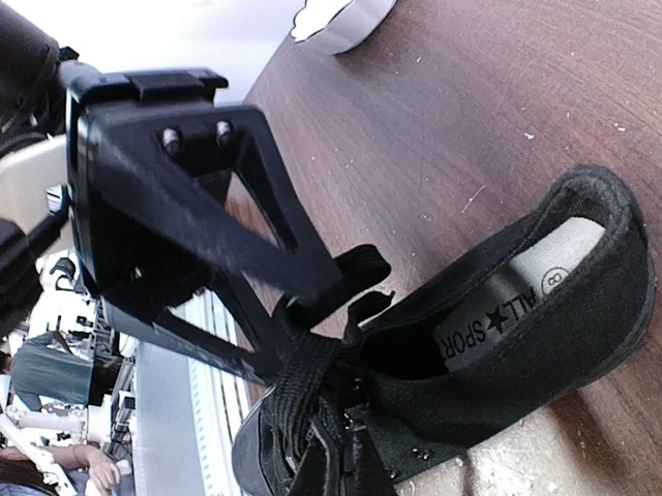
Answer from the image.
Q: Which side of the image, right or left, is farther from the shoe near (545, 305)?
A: left
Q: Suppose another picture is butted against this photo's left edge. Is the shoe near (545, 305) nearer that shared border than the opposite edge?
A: no
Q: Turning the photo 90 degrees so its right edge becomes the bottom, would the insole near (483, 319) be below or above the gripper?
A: below
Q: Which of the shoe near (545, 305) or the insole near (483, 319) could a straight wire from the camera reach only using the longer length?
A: the insole
